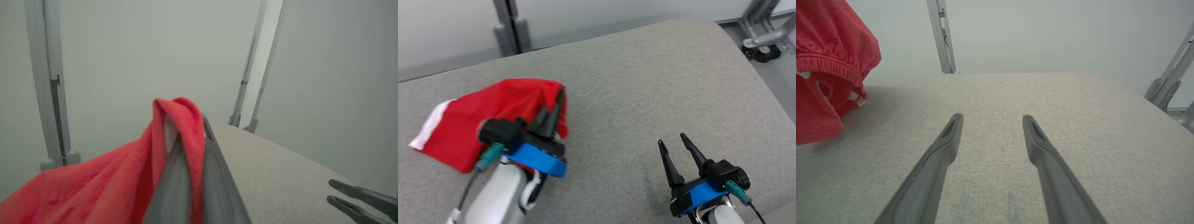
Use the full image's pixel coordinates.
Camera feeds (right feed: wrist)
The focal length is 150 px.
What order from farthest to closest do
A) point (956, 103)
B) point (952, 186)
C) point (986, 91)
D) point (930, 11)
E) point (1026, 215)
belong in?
point (930, 11)
point (986, 91)
point (956, 103)
point (952, 186)
point (1026, 215)

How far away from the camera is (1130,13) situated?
21.81 inches

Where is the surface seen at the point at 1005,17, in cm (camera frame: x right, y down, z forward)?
(4.2, -36.6, 59.3)

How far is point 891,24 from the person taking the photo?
0.601m

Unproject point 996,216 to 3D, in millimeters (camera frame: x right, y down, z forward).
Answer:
(2, 102, 144)

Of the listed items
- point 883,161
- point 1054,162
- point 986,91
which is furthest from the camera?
point 986,91

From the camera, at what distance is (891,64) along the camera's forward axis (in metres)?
0.699

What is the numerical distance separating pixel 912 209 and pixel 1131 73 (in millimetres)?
933

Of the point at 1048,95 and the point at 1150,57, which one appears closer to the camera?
the point at 1048,95

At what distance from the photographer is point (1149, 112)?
0.897 ft

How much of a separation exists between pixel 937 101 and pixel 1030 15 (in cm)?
52.0

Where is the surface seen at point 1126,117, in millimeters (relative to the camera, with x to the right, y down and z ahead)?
(228, 12, 257)

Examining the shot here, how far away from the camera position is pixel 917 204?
2.18 inches

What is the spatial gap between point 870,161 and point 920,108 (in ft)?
0.374

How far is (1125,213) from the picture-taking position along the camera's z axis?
0.476 ft

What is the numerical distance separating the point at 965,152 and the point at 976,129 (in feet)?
0.138

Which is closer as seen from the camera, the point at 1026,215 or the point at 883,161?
the point at 1026,215

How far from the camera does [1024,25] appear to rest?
606mm

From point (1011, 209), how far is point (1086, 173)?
99mm

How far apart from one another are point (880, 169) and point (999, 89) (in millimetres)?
240

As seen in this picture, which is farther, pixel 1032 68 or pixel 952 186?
pixel 1032 68

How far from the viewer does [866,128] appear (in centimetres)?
23.3

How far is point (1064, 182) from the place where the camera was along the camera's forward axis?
0.208 feet
